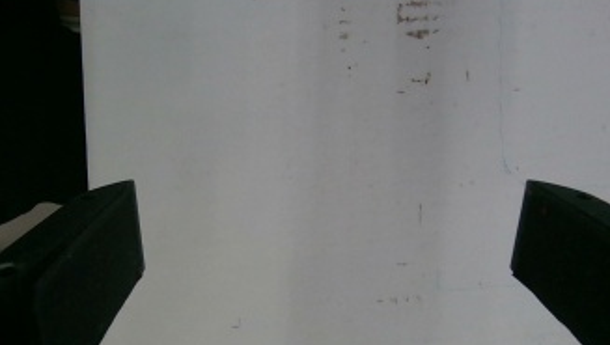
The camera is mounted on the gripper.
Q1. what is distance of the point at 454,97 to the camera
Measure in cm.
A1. approx. 30.2 cm

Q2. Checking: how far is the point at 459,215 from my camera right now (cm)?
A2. approx. 30.7 cm

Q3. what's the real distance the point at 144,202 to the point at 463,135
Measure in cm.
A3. approx. 23.8 cm

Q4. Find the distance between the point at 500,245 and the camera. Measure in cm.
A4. approx. 31.1 cm

